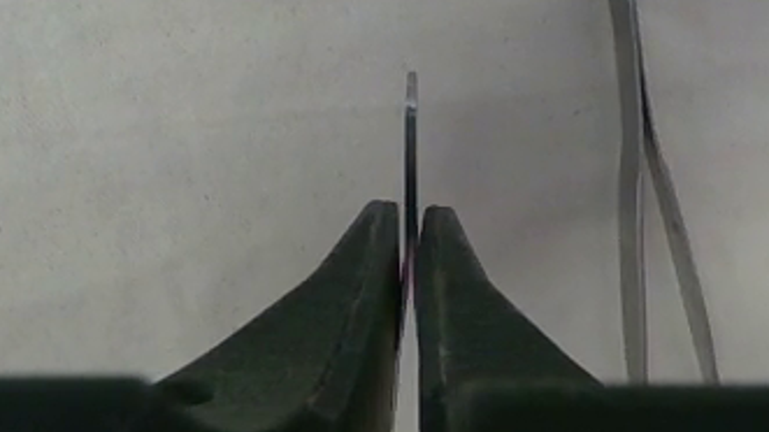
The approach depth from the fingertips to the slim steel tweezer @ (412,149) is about 0.015 m.
